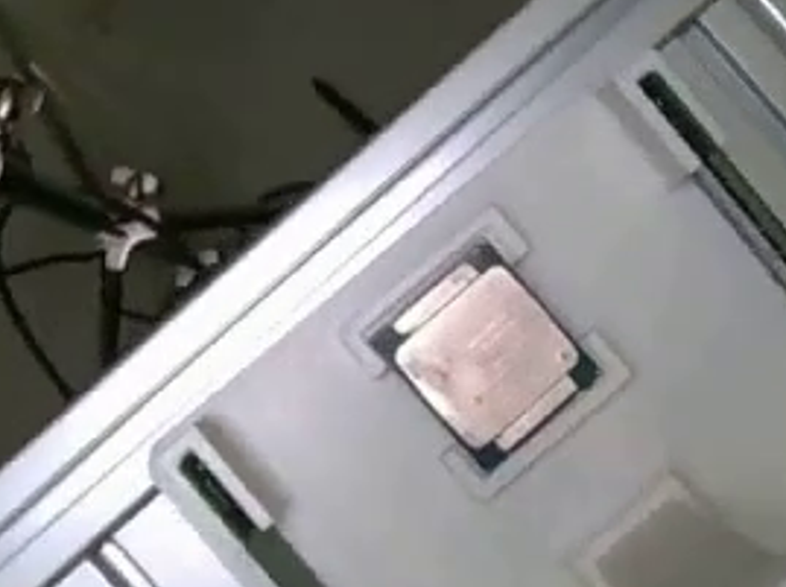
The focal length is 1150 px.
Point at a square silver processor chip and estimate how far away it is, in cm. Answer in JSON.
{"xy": [483, 351], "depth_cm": 32.9}
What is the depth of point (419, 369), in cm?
32.9
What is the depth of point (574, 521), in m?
0.34
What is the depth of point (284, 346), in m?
0.34
